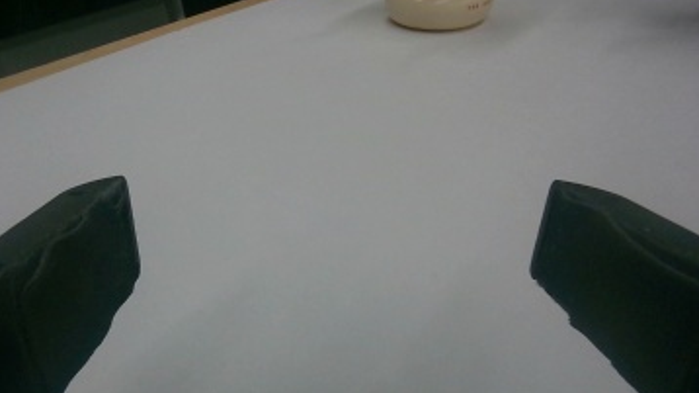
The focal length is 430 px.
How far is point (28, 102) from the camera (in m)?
0.344
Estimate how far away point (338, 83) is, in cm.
33.3
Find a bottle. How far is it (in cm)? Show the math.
Location: (432, 2)
Opposite edges: (387, 4), (491, 4)
Apparent size = 491 - 387 = 104 px
Physical size ≈ 9.6 cm
Distance = focal length · physical size / apparent size = 430 · 9.6 / 104 = 39.7 cm
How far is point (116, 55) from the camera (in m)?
0.414
